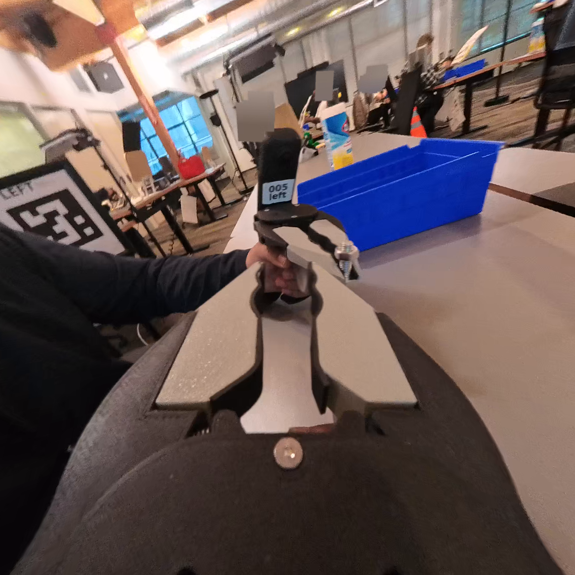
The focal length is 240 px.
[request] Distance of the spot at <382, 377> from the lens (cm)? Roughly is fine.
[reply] 7 cm.
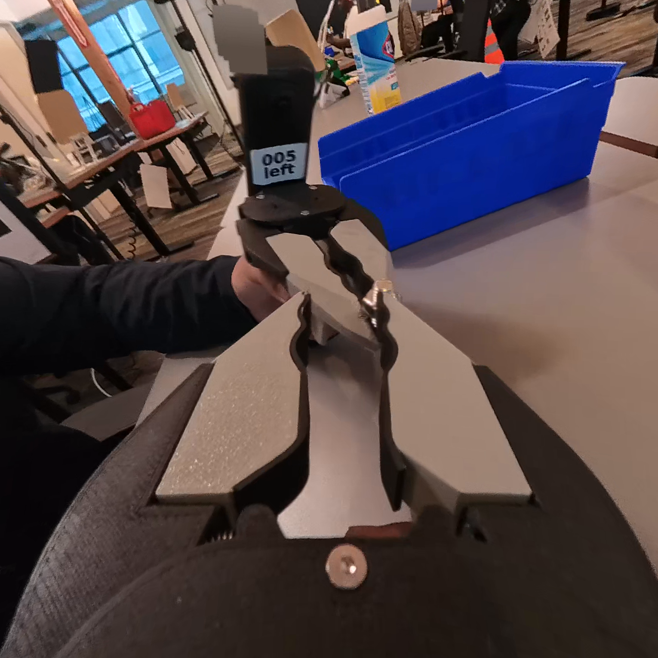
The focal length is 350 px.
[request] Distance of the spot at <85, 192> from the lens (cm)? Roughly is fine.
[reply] 204 cm.
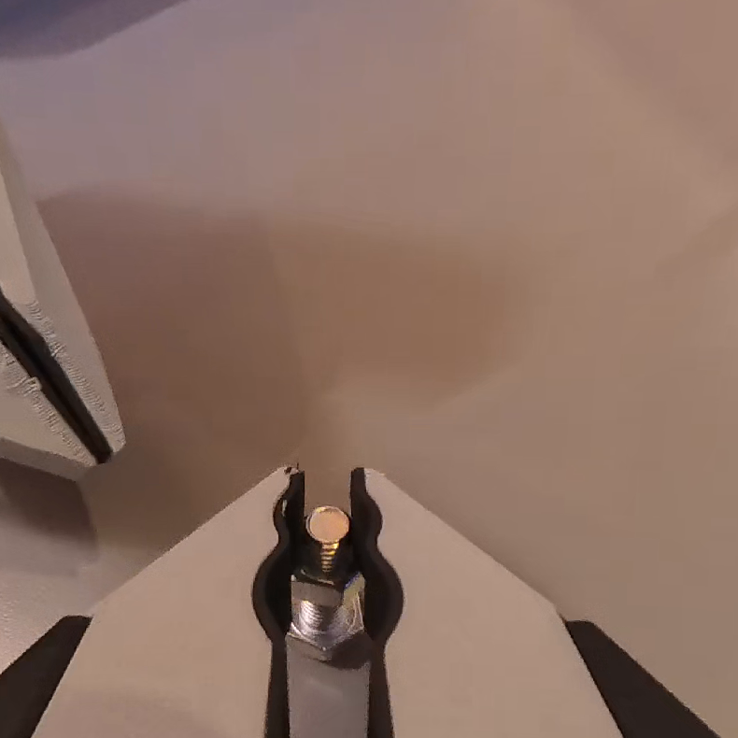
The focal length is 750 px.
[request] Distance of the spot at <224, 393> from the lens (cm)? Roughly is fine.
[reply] 20 cm.
